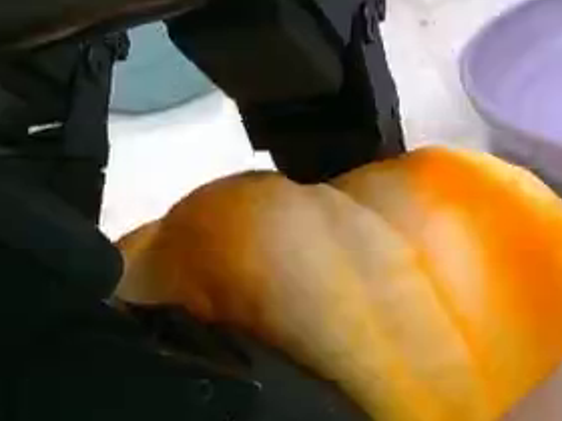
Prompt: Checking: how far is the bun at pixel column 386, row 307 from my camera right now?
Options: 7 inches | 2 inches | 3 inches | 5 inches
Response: 5 inches

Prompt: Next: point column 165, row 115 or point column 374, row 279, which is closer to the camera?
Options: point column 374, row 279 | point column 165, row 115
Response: point column 374, row 279

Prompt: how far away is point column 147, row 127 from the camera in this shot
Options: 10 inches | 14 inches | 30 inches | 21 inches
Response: 14 inches

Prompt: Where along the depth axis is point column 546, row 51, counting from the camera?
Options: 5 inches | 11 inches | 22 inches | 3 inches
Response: 11 inches

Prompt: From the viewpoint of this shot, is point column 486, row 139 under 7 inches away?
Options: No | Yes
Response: No

